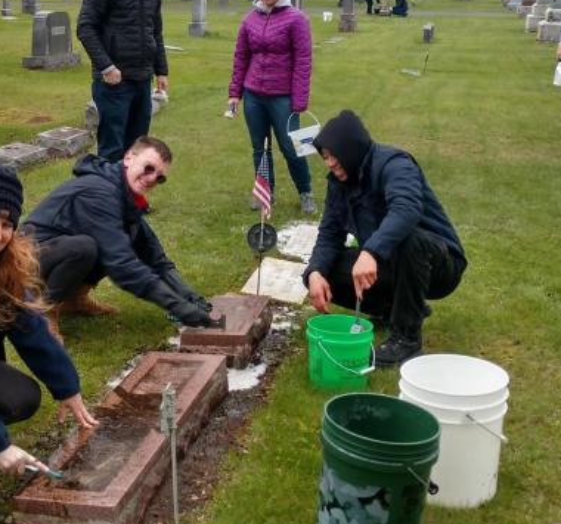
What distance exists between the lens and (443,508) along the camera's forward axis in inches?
126

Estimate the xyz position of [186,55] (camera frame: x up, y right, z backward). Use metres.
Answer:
(4.24, -1.92, -17.43)

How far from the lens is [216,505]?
3.16 m

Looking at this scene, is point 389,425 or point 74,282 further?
point 74,282

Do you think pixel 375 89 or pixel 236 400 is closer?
pixel 236 400

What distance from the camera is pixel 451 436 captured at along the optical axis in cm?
311

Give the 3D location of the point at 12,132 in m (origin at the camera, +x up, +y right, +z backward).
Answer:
(1.48, -3.05, -9.53)

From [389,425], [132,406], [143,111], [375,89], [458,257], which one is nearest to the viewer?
[389,425]

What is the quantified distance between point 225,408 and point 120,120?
330cm

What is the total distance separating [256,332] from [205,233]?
6.86 ft

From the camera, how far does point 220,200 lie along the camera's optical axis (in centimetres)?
733

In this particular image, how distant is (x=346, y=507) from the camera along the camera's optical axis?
9.04ft

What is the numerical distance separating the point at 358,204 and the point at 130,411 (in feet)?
5.06

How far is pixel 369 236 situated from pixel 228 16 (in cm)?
2705

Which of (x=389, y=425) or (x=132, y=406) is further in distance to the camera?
(x=132, y=406)

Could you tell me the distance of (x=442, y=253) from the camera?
4.29 m

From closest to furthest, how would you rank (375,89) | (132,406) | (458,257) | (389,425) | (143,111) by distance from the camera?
(389,425), (132,406), (458,257), (143,111), (375,89)

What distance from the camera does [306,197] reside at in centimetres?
703

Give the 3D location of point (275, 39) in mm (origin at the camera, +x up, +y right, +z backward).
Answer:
(1703, -42, -6555)

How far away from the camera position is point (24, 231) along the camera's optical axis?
421cm

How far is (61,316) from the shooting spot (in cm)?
481

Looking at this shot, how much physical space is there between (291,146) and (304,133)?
0.26 metres

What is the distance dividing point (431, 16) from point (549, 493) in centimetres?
3158
